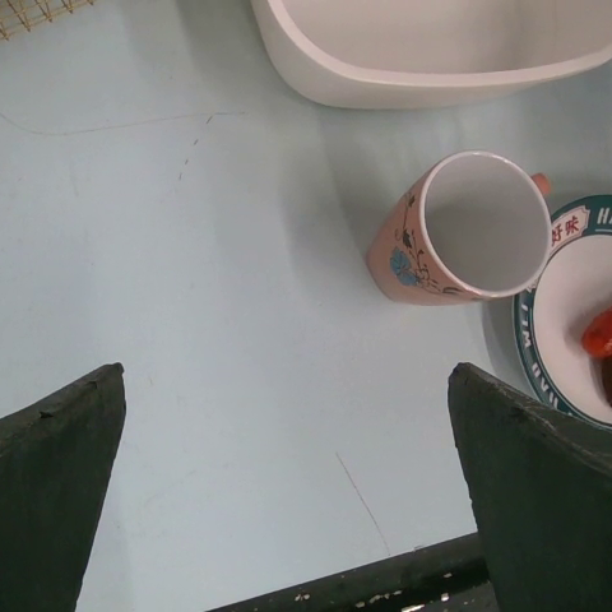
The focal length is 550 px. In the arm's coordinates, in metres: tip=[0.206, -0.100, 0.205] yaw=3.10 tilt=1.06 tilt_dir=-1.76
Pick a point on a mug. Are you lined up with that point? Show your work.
Mug: at (462, 242)
Where the gripper would land if lowered vertically: (209, 391)
Error right in the picture ≈ 0.161 m
Error up in the picture ≈ 0.097 m
Picture right, in the arm's axes = (cos(yaw), sin(yaw)) = (cos(3.10), sin(3.10)) = (-0.999, 0.042)
Picture up, in the arm's axes = (-sin(yaw), cos(yaw)) = (-0.042, -0.999)
Move = error right × picture right + error up × picture up = 0.161 × (-0.999, 0.042) + 0.097 × (-0.042, -0.999) = (-0.165, -0.090) m
Target = tip + move = (0.206, -0.100) + (-0.165, -0.090) = (0.041, -0.190) m
Distance to move = √((-0.165)² + (-0.090)²) = 0.188 m
Lined up (within 0.02 m)? 0.188 ≥ 0.02, so no
